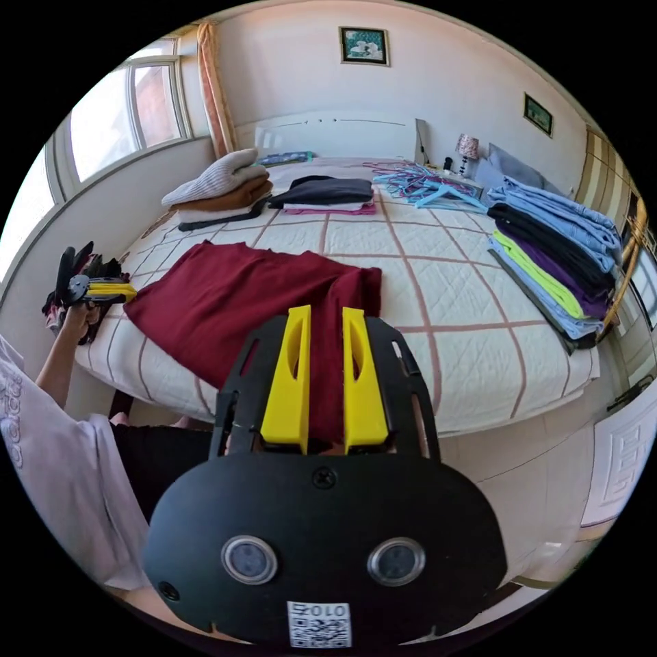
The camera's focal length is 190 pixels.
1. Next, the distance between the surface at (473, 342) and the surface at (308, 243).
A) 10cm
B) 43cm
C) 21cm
B
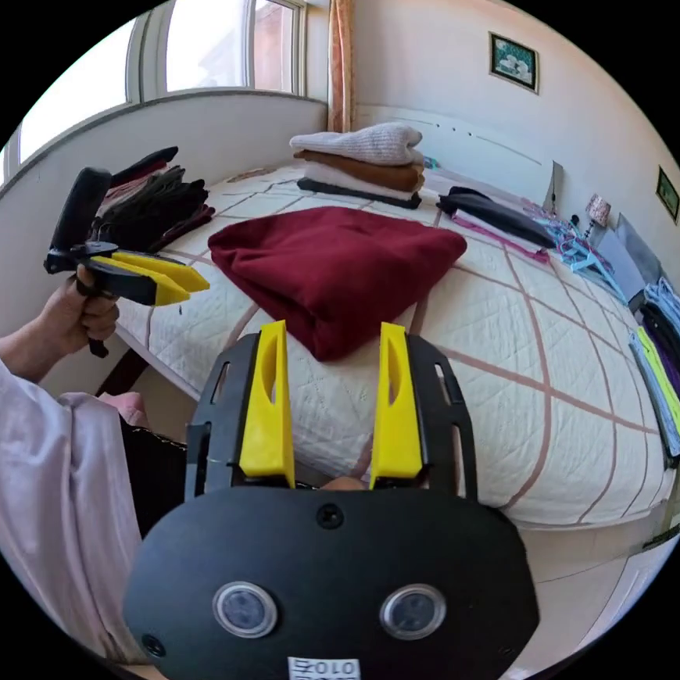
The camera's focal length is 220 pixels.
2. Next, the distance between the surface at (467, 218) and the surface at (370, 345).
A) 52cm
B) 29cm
A
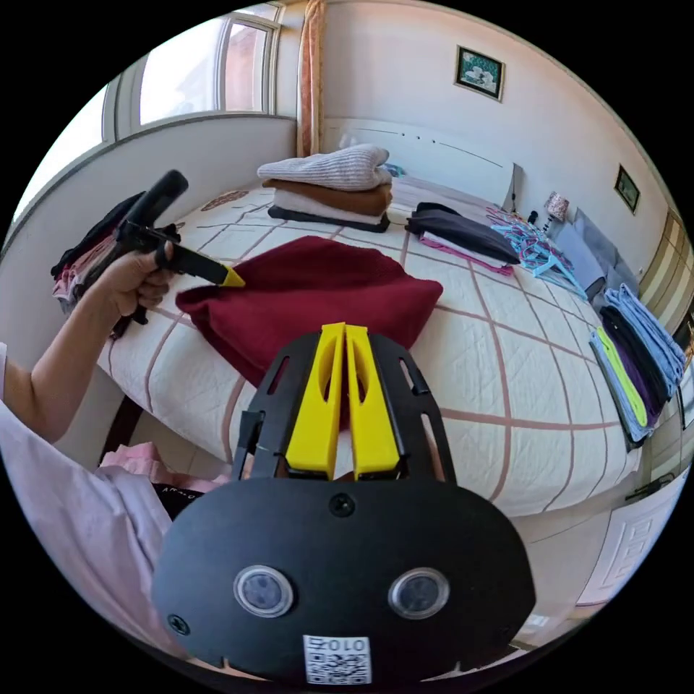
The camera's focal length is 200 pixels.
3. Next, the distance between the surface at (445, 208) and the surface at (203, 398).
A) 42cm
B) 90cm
B
